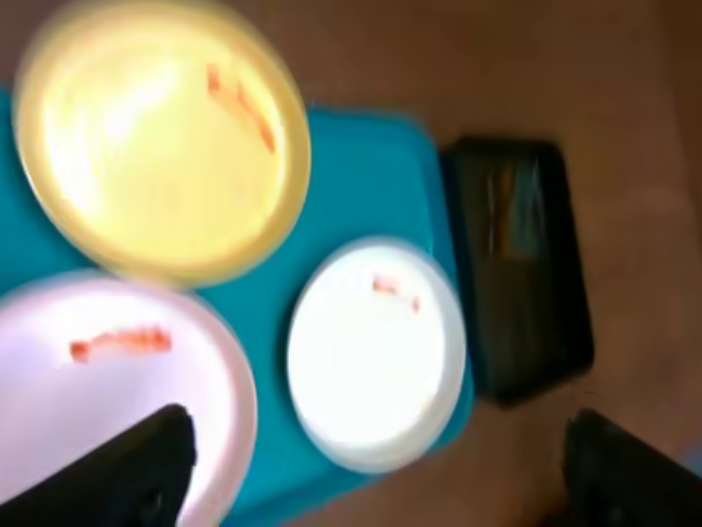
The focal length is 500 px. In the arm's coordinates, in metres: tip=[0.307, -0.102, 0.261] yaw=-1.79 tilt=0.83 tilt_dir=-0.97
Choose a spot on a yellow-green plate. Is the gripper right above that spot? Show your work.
Yellow-green plate: pixel (163, 132)
Spot straight below the gripper: (121, 345)
Gap right in the picture ≈ 0.017 m
Gap up in the picture ≈ 0.141 m
Picture right, in the arm's axes = (cos(yaw), sin(yaw)) = (cos(-1.79), sin(-1.79)) = (-0.217, -0.976)
Picture up, in the arm's axes = (-sin(yaw), cos(yaw)) = (0.976, -0.217)
Move = gap right × picture right + gap up × picture up = 0.017 × (-0.217, -0.976) + 0.141 × (0.976, -0.217) = (0.134, -0.047) m
Target = tip + move = (0.307, -0.102) + (0.134, -0.047) = (0.441, -0.149) m
Distance to move = √(0.134² + (-0.047)²) = 0.142 m
Lined up (within 0.02 m)? 0.142 ≥ 0.02, so no
